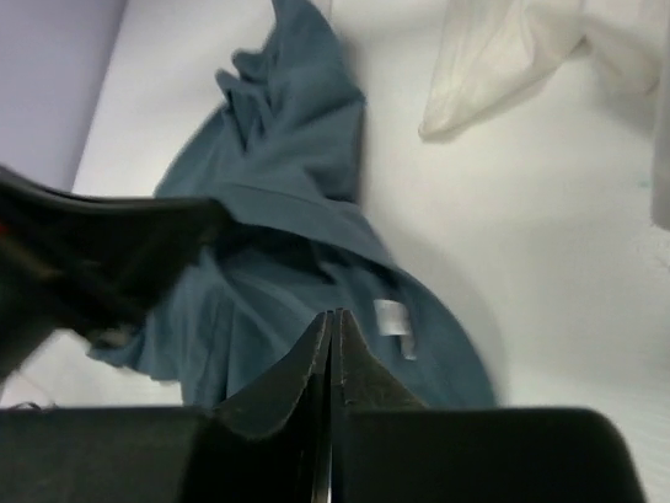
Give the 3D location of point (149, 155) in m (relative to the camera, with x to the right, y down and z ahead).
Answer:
(-0.235, -0.121, 0.623)

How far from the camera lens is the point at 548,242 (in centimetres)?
26.5

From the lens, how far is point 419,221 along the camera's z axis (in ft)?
1.069

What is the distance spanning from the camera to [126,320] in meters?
0.248

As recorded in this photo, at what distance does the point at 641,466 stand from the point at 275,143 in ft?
1.011

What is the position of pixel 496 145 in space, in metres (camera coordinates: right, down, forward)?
(0.101, -0.066, 0.301)

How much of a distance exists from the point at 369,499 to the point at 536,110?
11.91 inches

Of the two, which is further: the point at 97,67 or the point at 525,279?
the point at 97,67

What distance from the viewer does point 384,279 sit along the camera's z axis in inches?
11.70

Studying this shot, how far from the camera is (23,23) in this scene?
2.381 ft

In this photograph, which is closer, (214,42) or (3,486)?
(3,486)

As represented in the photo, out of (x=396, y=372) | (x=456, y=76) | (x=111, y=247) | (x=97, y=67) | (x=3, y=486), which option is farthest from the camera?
(x=97, y=67)

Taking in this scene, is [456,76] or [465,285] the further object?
[456,76]

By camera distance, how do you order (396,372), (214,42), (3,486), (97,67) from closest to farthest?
(3,486) < (396,372) < (214,42) < (97,67)

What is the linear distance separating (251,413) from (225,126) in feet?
1.402

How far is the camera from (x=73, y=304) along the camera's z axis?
0.233 meters

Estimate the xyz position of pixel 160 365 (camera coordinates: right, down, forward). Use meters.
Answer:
(-0.168, 0.110, 0.471)

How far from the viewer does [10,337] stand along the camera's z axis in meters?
0.230

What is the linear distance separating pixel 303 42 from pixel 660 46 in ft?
0.950

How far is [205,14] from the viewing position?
2.022 feet

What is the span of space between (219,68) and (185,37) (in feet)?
0.415

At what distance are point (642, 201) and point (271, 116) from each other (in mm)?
284

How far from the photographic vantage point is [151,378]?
479 millimetres
